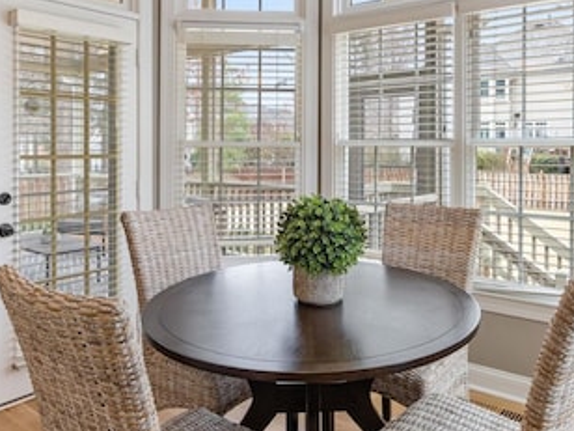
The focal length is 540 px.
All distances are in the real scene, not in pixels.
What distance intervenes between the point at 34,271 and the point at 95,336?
2.19 metres

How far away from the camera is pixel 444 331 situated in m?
1.59

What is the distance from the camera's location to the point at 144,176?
3451 millimetres

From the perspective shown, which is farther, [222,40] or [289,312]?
[222,40]

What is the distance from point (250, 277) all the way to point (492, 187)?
147 cm

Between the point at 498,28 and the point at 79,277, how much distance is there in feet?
8.80

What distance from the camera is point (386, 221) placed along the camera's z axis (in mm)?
2588

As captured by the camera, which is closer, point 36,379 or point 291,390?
point 36,379

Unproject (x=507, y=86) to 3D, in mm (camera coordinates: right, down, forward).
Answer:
(1170, -685, 2751)

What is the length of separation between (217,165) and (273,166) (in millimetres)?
364

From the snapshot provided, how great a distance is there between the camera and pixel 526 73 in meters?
2.67

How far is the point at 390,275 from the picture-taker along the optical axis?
2.22 metres

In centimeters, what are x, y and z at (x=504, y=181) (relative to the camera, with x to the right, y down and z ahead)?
(116, -19, 284)

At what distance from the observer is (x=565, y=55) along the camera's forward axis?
2.54 m

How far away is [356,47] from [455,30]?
2.24 ft

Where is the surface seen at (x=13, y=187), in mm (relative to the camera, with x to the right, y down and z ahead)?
(-1385, -161, 2862)

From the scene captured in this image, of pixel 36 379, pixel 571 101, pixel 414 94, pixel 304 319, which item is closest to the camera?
pixel 36 379

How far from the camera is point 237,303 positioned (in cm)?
188

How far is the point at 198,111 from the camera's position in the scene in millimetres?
3526

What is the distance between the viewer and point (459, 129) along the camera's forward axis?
294cm

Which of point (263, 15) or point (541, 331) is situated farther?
point (263, 15)

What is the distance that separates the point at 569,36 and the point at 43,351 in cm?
258

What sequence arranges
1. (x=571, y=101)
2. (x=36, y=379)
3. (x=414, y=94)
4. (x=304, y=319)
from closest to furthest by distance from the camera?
(x=36, y=379) < (x=304, y=319) < (x=571, y=101) < (x=414, y=94)
